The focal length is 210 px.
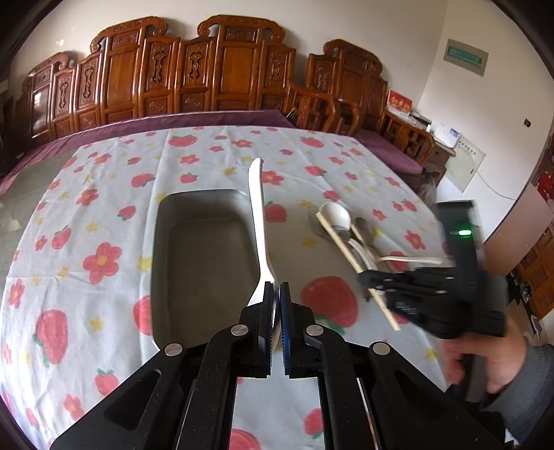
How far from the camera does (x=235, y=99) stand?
104.6cm

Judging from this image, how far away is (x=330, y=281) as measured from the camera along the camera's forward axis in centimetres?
27.7

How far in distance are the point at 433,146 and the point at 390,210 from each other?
1.032m

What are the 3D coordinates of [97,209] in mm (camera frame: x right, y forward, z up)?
(-318, 277, 46)

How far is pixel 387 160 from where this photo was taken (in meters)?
0.959

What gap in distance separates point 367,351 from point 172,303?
8.37 inches

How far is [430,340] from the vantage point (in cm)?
22.9

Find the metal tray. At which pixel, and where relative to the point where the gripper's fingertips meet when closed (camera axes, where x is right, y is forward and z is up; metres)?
[204,256], offset (-0.093, 0.135, 0.007)

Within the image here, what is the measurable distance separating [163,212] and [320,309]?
0.233 metres

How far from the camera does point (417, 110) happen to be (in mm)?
1455

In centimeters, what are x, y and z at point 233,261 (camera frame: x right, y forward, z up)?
(-5.6, 26.9, -3.3)

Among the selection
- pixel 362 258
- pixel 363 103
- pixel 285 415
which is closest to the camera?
pixel 285 415

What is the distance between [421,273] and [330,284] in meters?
0.121

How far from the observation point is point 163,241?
246mm

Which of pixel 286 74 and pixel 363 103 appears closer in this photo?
pixel 286 74

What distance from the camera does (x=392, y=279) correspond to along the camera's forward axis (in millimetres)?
203

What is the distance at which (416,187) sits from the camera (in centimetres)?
118.0

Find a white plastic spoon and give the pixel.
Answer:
(258,222)

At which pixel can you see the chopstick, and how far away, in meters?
(346, 249), 0.303 meters
